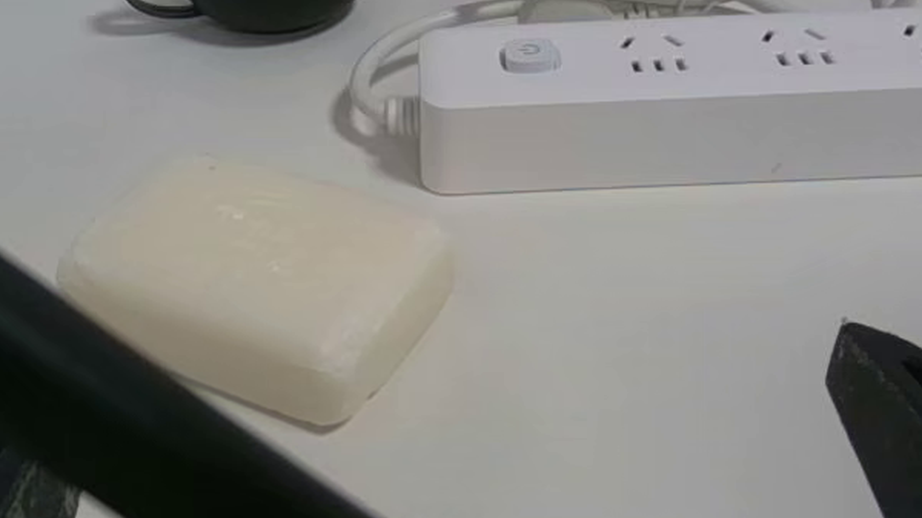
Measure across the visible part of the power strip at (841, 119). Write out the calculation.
Real size ≈ 5.0 cm
Edges: (837, 15), (844, 178)
Apparent size = √((844 − 837)² + (178 − 15)²) = 163 px
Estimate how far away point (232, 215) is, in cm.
25.9
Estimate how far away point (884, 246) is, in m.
0.27
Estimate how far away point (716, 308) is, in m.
0.26
